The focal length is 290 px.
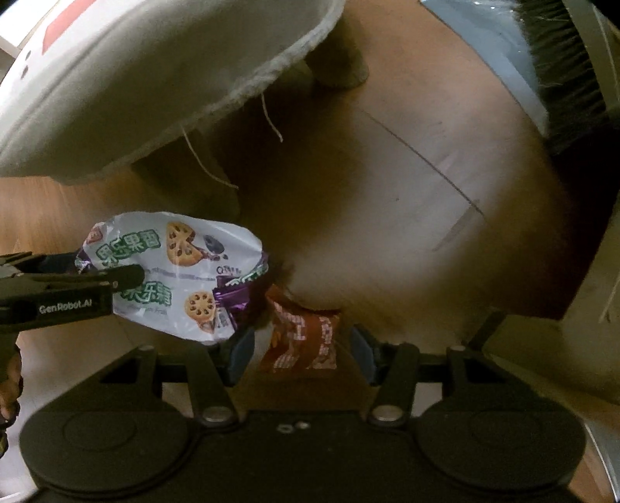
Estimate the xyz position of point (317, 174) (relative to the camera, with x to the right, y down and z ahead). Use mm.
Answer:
(9, -65, 205)

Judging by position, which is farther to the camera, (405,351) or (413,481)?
(405,351)

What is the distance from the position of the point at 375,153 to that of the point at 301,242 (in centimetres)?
8.6

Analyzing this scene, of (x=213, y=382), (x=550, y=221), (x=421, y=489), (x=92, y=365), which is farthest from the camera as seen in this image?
(x=92, y=365)

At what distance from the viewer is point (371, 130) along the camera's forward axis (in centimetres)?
20.0

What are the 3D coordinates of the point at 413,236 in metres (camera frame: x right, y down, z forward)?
(0.075, -0.018, 0.190)

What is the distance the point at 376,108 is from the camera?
20.1cm

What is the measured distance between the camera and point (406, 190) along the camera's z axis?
0.19 meters

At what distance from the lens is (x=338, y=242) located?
19.8cm

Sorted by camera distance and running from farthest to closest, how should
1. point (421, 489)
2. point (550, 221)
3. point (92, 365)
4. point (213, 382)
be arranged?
point (92, 365)
point (550, 221)
point (213, 382)
point (421, 489)

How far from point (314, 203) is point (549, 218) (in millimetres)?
196

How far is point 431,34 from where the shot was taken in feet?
0.65

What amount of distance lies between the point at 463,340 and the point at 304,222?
5.62 inches

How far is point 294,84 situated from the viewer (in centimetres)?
21.3

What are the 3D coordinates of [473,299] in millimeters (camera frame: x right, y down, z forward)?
(120, 26, 180)

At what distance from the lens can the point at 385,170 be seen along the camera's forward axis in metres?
0.20

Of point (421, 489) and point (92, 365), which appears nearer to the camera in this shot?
point (421, 489)

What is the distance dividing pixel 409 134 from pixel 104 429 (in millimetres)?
236

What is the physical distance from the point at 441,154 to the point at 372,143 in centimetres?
5.4

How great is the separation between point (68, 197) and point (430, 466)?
0.40 metres

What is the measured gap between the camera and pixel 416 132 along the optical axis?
19.4cm

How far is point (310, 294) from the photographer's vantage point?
19.7cm

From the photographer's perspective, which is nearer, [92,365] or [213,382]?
[213,382]
